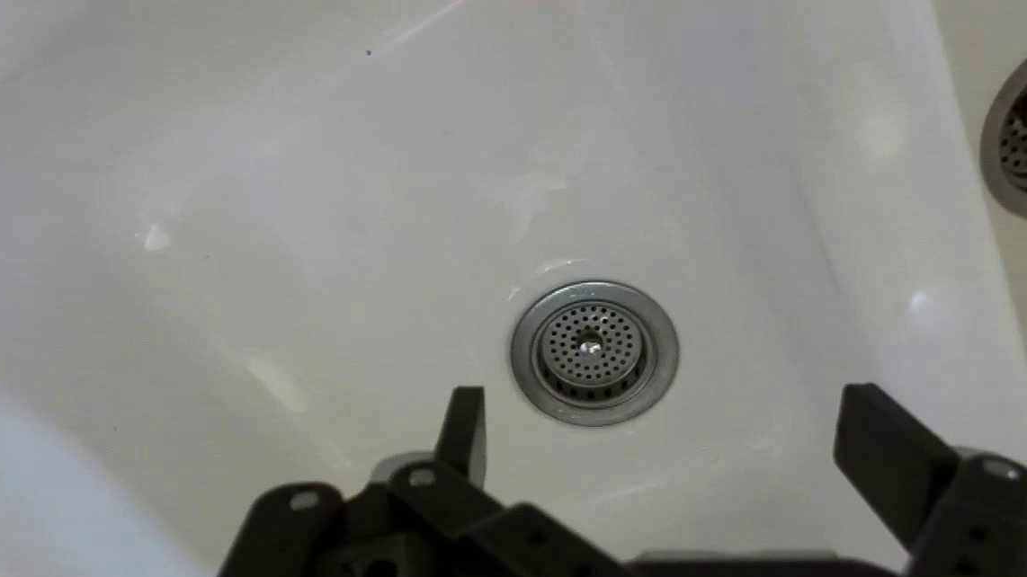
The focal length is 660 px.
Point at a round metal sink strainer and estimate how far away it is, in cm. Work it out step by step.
Position in the image: (595, 338)
Edge pixels: (513, 367), (676, 340)
Size in the image = sqrt((676 - 513)**2 + (367 - 340)**2) = 165 px
True size ~ 11.2 cm
Distance from the camera = focal length * true size / size in the image = 660 * 11.2 / 165 = 44.8 cm
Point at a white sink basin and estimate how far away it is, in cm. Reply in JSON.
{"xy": [291, 185], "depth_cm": 39.7}
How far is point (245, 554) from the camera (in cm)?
9.5
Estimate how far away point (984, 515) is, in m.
0.096
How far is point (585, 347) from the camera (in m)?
0.449
